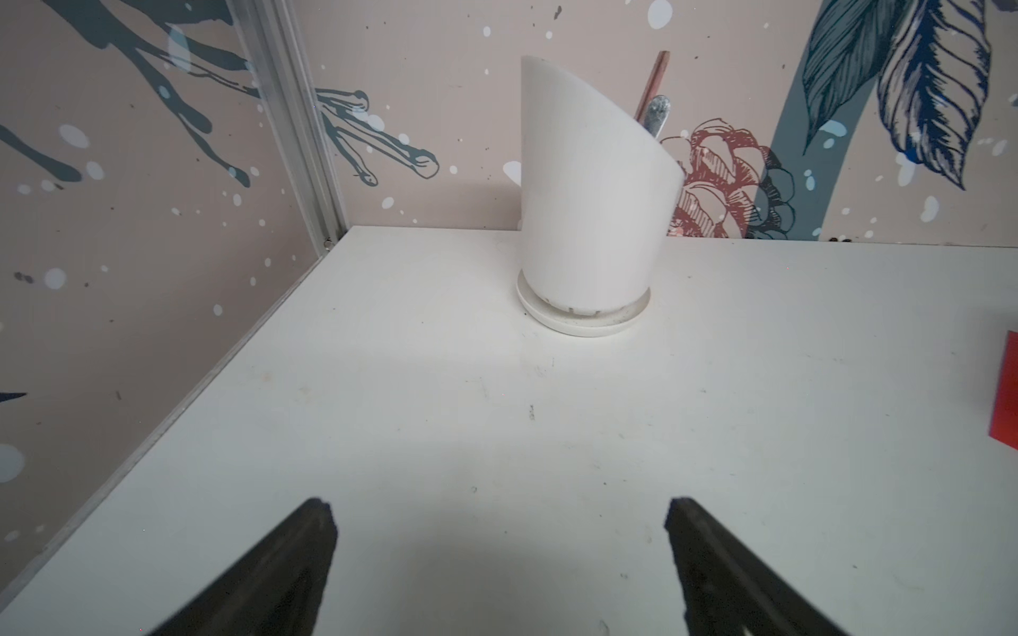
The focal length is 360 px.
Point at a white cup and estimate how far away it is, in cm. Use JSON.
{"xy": [602, 179], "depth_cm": 20.6}
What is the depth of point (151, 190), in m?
0.308
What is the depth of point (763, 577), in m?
0.066
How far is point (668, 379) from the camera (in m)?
0.258
